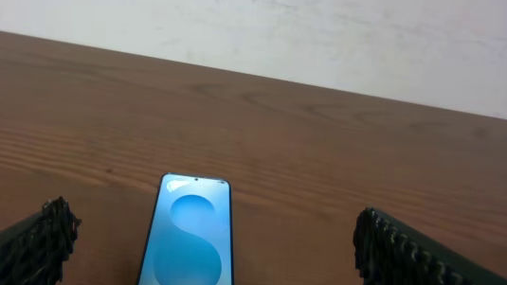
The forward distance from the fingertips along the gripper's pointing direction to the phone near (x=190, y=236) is 0.125 metres.
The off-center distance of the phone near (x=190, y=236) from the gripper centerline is 0.021 metres to the left.
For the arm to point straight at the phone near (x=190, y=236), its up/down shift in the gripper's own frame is 0.141 metres down.
